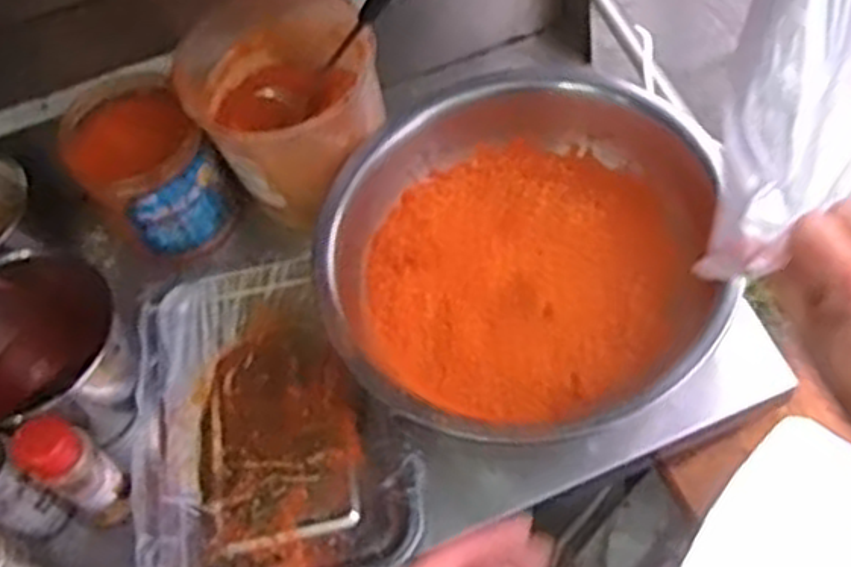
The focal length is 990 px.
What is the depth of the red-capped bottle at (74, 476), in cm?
75.8
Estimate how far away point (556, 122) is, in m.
0.798
